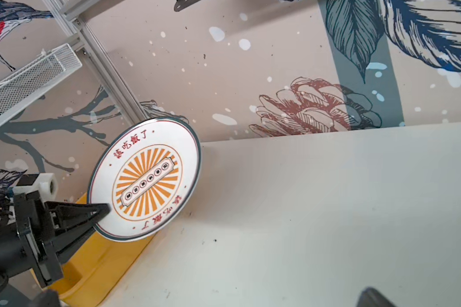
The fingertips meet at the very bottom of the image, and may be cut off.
how far forward must the claw go to be level with the white sunburst plate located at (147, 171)
Report lengths in cm. No need to be exact.
29 centimeters ahead.

Must the jaws be moved left so they line up with the white sunburst plate?
yes

